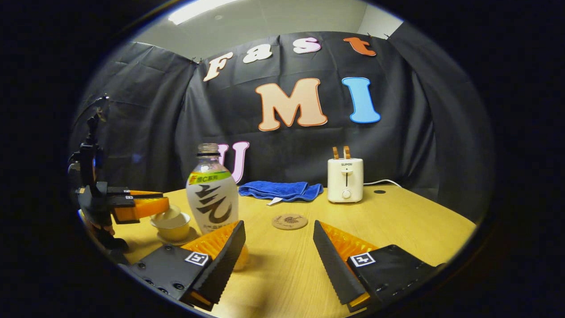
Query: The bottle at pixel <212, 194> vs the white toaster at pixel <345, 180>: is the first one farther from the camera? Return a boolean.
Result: False
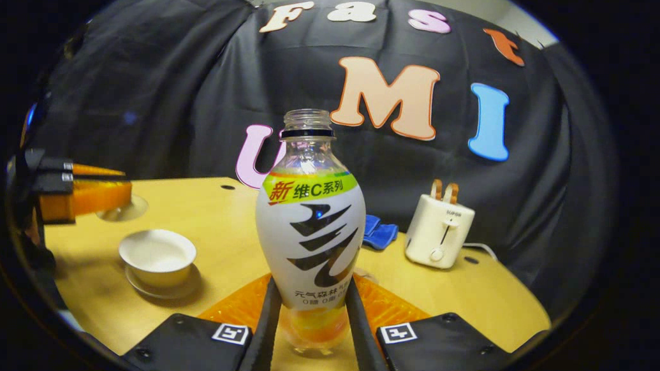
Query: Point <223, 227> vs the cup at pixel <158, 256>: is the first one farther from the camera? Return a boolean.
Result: True
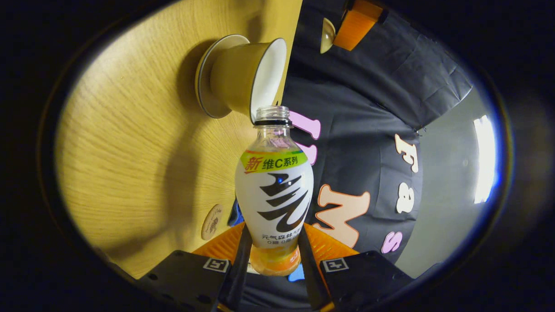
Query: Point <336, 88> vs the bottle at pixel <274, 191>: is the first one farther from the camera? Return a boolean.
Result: True
